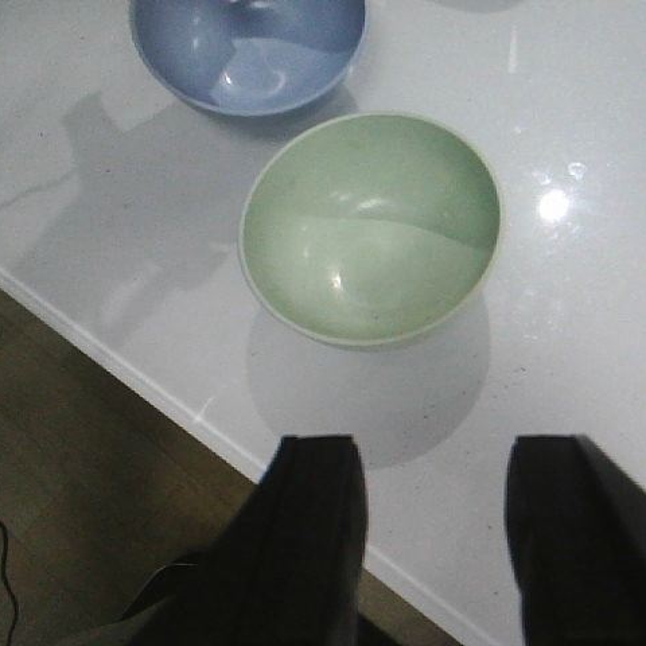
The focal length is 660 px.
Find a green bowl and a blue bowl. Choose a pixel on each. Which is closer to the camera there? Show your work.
Green bowl: pixel (368, 238), depth ≈ 37.8 cm
Blue bowl: pixel (237, 57), depth ≈ 46.7 cm
Comparison: 37.8 < 46.7
Closer: green bowl
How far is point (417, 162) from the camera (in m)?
0.366
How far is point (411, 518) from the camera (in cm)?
33.0
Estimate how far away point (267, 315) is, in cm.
38.1
